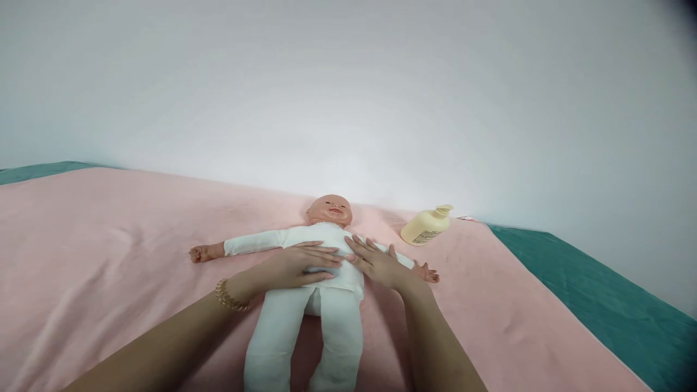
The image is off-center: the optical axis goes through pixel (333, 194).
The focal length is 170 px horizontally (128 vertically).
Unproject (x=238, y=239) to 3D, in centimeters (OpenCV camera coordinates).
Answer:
(-18.6, 11.6, 33.7)

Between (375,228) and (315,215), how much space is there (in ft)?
0.648

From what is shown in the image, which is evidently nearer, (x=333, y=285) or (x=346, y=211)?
(x=333, y=285)

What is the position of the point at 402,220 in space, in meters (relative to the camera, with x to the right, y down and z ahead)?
(0.227, 0.111, 0.566)

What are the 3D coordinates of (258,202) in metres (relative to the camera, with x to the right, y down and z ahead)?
(-0.218, 0.029, 0.497)

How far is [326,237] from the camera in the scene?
369mm

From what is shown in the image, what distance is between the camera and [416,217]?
16.72 inches

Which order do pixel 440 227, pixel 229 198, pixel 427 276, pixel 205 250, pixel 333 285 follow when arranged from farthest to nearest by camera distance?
pixel 229 198 → pixel 440 227 → pixel 427 276 → pixel 205 250 → pixel 333 285

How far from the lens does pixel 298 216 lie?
48.5 cm

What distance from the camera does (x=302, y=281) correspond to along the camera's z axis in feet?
0.861

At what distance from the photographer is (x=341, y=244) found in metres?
0.362

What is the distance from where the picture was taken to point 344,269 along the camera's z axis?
305mm

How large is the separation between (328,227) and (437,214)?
251mm

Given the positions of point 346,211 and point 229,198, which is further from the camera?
point 229,198

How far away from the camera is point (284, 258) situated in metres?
0.261

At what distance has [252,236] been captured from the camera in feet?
1.123

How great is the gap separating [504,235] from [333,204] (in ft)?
2.139

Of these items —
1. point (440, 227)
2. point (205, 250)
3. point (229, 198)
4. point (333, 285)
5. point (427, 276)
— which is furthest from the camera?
point (229, 198)

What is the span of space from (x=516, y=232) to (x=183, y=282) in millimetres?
1010

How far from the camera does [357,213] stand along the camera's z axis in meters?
0.547

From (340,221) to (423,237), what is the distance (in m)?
0.215

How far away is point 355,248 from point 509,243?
22.49 inches
